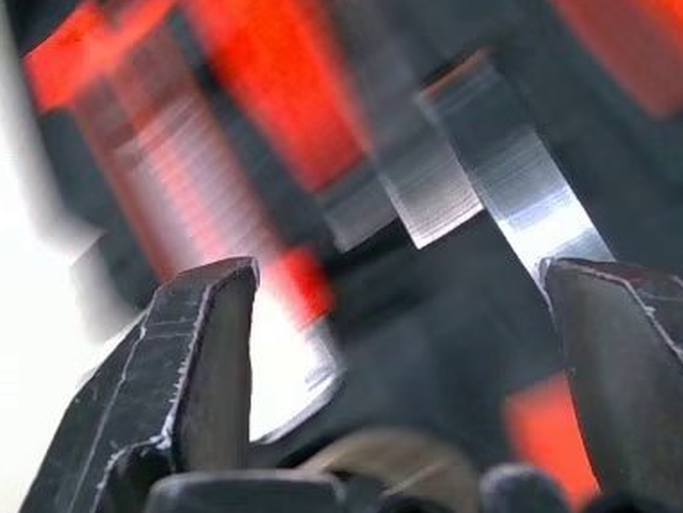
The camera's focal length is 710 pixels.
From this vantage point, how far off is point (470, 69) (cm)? 20.3 cm.
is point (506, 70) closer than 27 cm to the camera Yes.
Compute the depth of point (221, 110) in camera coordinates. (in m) 0.209 m.
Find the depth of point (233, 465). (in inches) 2.9 in.
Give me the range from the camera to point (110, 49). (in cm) 22.1 cm.
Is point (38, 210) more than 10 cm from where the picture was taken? Yes.
